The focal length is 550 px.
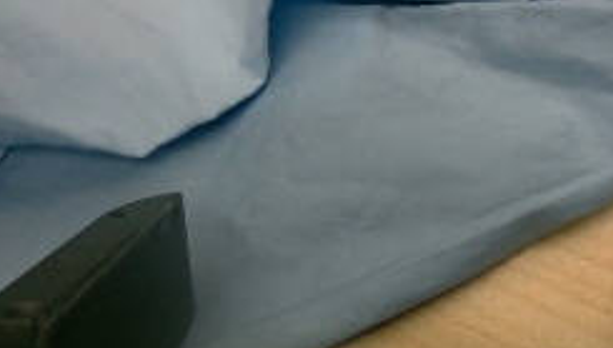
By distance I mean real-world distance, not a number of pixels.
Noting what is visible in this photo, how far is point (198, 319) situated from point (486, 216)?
0.155ft

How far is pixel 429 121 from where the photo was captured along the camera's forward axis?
9.0 centimetres

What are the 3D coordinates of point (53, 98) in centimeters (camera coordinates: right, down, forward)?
(-4.5, -1.4, 10.7)

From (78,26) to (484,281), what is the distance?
0.294ft

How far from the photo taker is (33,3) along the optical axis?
0.114 m

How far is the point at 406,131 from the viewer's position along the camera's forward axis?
0.296 ft

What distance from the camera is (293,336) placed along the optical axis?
8.2 centimetres

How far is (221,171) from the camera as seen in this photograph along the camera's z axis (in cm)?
9.7

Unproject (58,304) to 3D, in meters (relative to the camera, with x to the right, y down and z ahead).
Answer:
(-0.025, 0.014, 0.061)

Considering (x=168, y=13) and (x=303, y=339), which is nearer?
(x=303, y=339)

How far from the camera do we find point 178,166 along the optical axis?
10.0 cm

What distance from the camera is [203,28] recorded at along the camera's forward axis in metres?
0.110

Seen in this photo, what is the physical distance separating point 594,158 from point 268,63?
0.198ft

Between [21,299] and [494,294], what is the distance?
72 millimetres

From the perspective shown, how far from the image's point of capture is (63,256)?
69 millimetres

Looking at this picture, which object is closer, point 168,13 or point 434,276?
point 434,276

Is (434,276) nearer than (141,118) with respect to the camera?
Yes

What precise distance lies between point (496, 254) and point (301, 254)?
3.1 cm

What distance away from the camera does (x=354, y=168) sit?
9.0 centimetres

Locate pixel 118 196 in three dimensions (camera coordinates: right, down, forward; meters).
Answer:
(-0.032, 0.004, 0.101)
